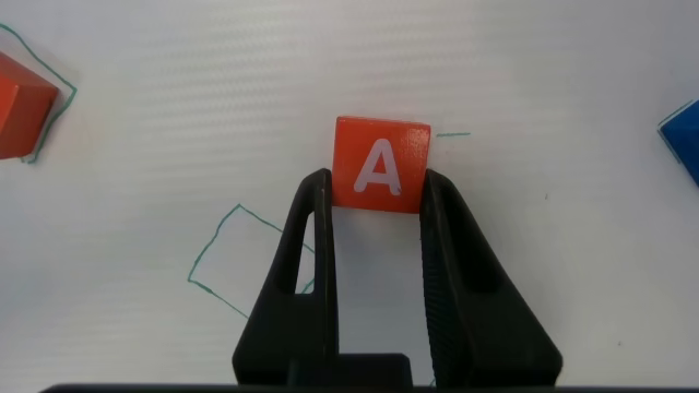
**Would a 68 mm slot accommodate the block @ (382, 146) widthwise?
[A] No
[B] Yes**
[B]

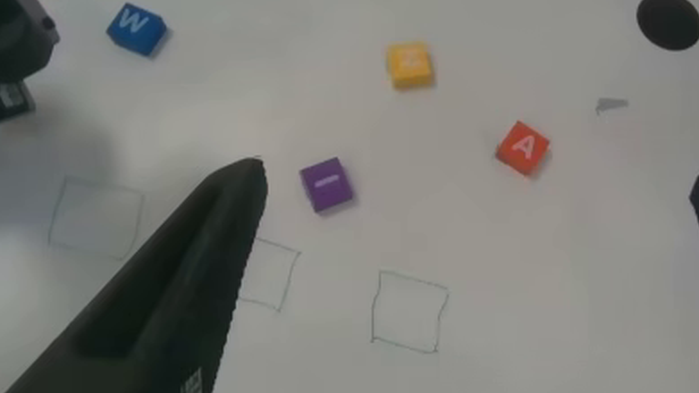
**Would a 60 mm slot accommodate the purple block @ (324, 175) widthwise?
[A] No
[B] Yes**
[B]

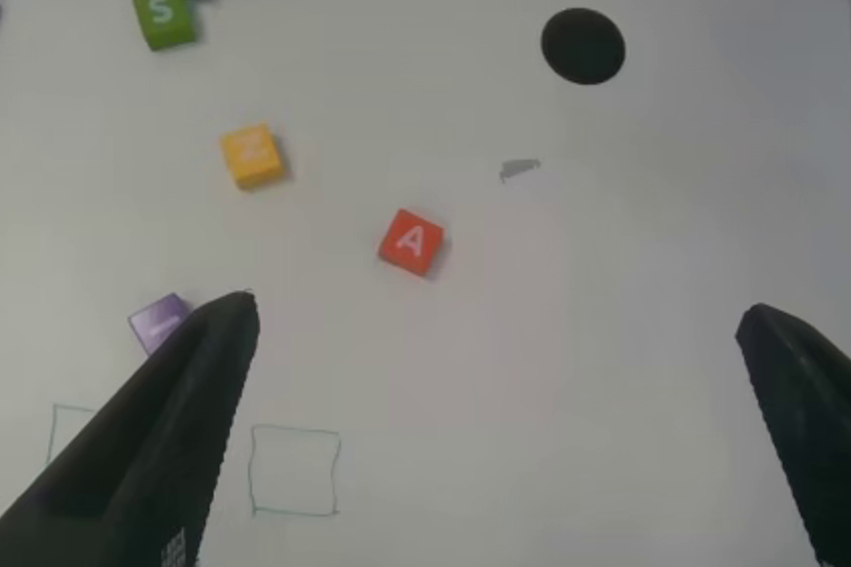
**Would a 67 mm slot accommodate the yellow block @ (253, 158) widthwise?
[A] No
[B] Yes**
[B]

